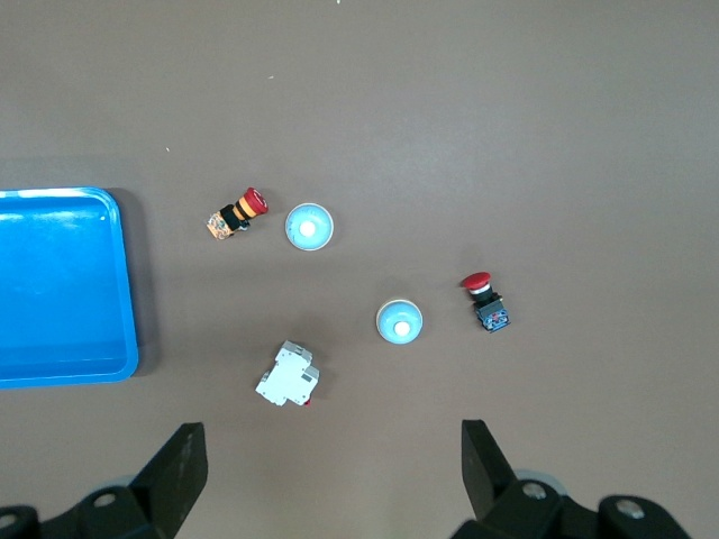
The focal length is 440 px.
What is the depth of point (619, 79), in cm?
57.5
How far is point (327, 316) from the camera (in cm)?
61.6
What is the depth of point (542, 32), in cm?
56.4
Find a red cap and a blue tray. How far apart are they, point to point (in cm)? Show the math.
Red cap: pixel (475, 281), depth: about 58.8 cm
Blue tray: pixel (65, 305), depth: about 60.1 cm
Difference across the image: about 56.8 cm
Depth difference = 60.1 - 58.8 = 1.3 cm
Total distance = sqrt(difference across the image^2 + depth difference^2) = sqrt(56.8^2 + 1.3^2) = 56.8 cm
